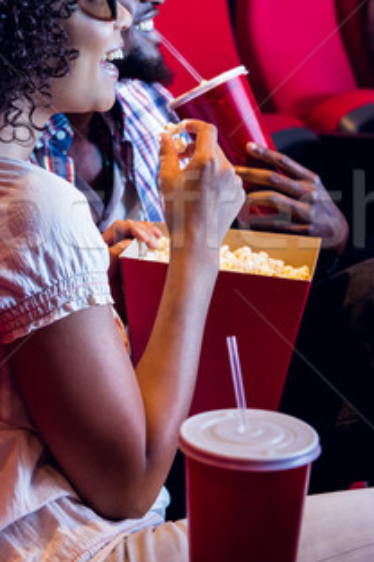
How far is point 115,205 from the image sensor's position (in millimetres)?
1584

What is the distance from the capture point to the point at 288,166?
152cm

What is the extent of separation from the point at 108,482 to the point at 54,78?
44 cm

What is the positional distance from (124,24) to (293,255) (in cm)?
37

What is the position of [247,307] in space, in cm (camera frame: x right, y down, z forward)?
(7, 3, 115)

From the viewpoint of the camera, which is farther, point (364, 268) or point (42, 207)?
point (364, 268)

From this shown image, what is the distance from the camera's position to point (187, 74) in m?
2.21

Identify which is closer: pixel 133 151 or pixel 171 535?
pixel 171 535

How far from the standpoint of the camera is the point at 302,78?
285 cm

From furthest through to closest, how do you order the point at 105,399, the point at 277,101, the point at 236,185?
the point at 277,101 → the point at 236,185 → the point at 105,399

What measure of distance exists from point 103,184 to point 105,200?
0.11 ft

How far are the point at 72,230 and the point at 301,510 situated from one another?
0.33 metres

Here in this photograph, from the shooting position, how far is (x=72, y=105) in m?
1.10

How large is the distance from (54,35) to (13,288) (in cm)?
30

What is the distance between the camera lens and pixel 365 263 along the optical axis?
1.56m

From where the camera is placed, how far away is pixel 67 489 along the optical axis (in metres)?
0.93

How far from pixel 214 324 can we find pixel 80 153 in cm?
54

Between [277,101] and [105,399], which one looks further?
[277,101]

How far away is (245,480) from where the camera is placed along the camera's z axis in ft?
2.23

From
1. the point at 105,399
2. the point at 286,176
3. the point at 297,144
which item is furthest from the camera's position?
the point at 297,144

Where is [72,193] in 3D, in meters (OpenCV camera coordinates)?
(-0.11, -0.08, 0.93)

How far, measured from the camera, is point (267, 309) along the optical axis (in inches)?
44.8

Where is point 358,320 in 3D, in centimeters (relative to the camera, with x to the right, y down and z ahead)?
(26, 6, 150)
